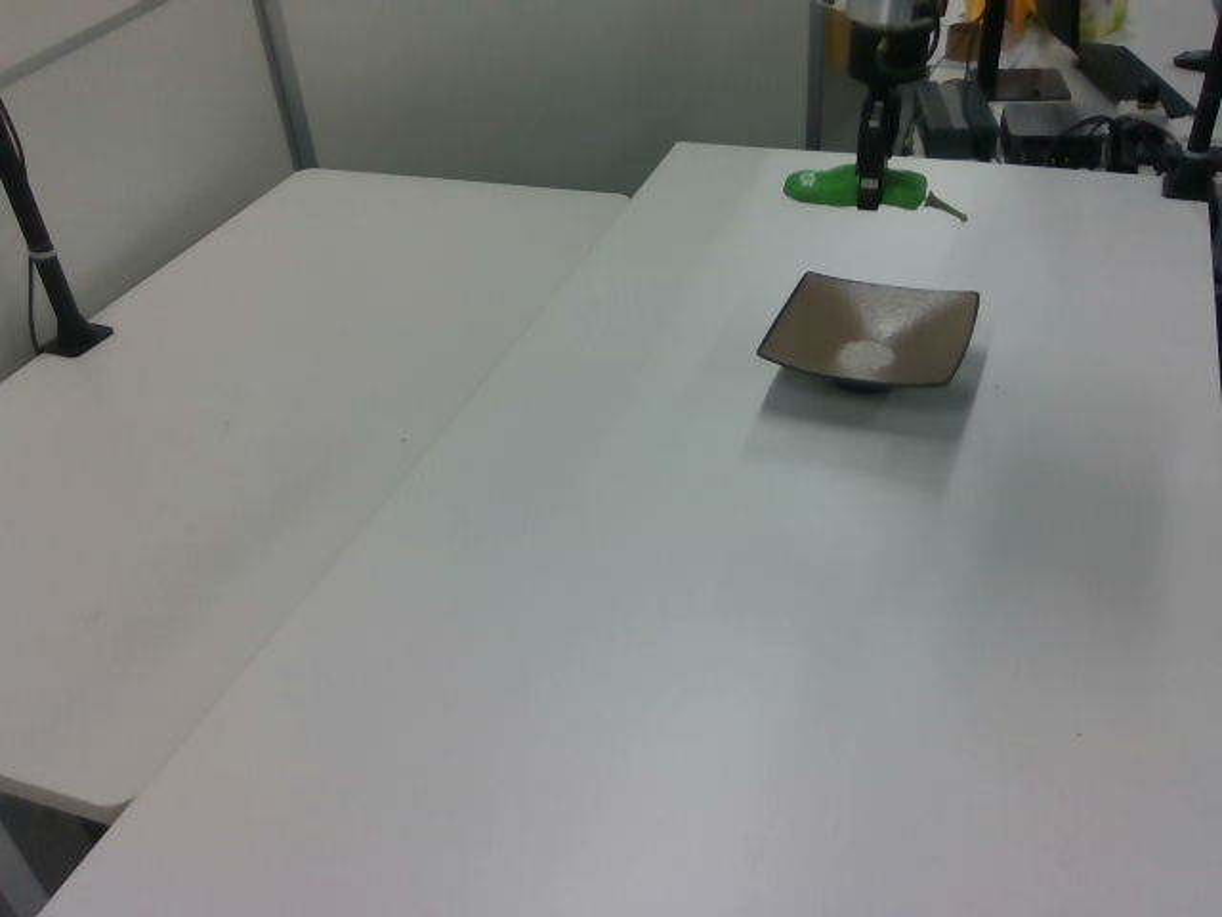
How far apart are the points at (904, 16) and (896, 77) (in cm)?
5.7
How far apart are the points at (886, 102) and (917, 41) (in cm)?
6.0
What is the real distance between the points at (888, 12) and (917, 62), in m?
0.060
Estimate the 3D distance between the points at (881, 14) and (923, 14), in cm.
3.8
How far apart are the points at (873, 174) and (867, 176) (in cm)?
0.8
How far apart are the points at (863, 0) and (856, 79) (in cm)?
7.4
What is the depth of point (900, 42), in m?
1.082
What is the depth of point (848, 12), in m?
1.096
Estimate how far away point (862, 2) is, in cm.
107.4
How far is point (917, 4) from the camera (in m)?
1.059
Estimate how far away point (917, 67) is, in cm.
110.2
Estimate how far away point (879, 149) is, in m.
1.116
